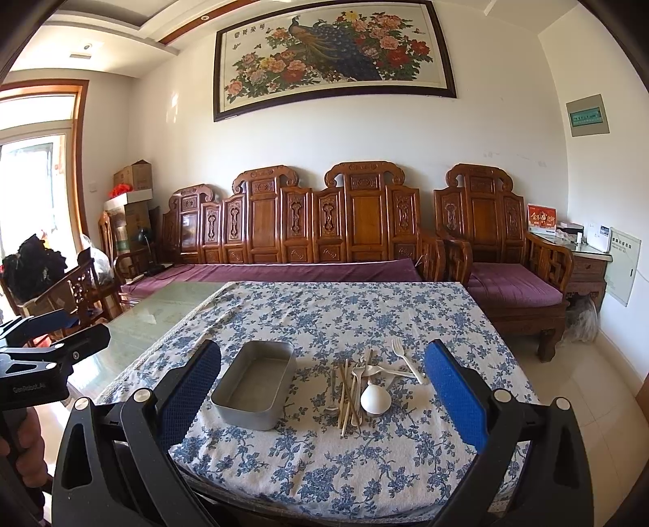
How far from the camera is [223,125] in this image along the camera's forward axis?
1.612 meters

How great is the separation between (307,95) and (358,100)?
0.358 metres

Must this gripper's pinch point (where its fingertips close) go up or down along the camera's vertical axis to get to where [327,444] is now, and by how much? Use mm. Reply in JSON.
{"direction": "down", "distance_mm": 244}

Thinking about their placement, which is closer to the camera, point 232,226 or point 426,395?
point 426,395

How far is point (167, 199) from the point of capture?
6.282 ft

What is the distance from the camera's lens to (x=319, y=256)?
5.418 feet

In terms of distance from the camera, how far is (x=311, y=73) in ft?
4.428

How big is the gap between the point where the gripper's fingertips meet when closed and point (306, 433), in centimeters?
33.7

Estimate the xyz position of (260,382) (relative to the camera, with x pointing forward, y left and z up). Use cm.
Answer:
(49.0, 13.4, -23.5)

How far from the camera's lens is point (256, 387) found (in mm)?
477

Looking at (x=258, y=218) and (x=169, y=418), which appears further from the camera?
(x=258, y=218)

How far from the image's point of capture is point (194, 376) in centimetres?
8.6

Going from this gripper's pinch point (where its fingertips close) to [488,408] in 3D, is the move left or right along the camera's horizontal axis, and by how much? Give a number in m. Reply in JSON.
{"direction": "right", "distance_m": 0.055}

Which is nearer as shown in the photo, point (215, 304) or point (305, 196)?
point (215, 304)

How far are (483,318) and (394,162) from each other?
1221mm

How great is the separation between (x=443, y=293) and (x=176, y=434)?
2.959ft

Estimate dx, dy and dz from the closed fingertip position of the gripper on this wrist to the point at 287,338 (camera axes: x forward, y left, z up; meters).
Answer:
(0.524, 0.097, -0.138)

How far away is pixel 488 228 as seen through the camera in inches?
54.29

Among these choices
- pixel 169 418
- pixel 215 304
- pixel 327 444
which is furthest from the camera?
pixel 215 304

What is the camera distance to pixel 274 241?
1.708 metres

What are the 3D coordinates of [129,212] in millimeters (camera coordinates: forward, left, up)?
(1609, 1651, 524)

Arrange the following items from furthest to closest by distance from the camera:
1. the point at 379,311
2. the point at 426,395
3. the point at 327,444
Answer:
the point at 379,311
the point at 426,395
the point at 327,444

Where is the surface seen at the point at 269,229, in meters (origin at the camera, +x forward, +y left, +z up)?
(1.708, 0.372, 0.311)

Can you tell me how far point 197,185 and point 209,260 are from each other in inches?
25.91

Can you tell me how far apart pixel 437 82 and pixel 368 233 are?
1.217 metres

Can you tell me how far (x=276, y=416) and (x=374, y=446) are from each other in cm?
17.5

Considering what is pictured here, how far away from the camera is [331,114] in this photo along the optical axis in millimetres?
1462
